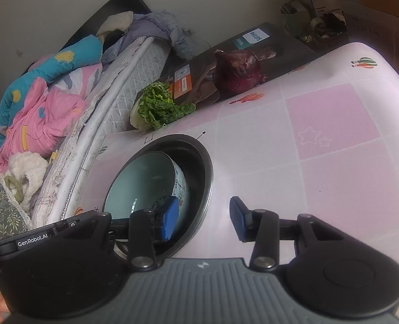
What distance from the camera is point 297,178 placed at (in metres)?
0.198

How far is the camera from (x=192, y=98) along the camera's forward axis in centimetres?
50.6

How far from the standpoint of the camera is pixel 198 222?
0.176 m

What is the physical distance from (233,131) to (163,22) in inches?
49.38

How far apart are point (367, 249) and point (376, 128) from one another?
0.624 feet

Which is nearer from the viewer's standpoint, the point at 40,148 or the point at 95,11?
the point at 40,148

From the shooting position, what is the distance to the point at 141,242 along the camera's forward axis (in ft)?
0.223

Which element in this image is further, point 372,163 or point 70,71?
point 70,71

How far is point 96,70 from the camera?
3.141 ft

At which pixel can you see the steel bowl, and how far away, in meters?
(200, 161), 0.218 meters

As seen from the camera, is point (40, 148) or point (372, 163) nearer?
point (372, 163)

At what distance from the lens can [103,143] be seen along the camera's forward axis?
552mm

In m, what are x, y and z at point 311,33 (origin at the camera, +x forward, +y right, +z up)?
(0.989, 0.710, 0.808)

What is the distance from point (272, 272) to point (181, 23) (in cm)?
174.7

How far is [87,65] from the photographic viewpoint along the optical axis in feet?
2.998

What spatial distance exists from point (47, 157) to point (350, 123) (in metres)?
0.871

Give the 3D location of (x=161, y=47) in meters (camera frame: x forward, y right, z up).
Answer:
(1.284, -0.272, 0.800)

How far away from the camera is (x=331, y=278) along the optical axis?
43 mm
